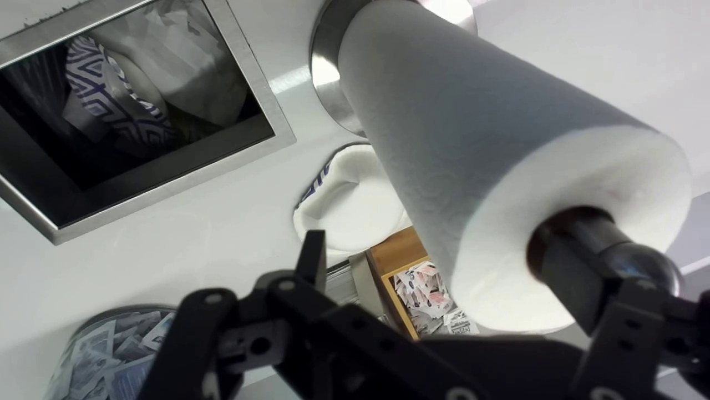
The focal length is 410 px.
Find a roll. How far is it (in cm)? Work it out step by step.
Pixel: (471, 128)
Edge pixels: (440, 270), (543, 71)
Apparent size = √((543 - 440)² + (270 - 71)²) = 224 px
Real size ≈ 10.2 cm
Depth = focal length × real size / apparent size = 410 × 10.2 / 224 = 18.7 cm
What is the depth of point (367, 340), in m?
0.086
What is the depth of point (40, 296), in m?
0.477
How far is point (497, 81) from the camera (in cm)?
18.5
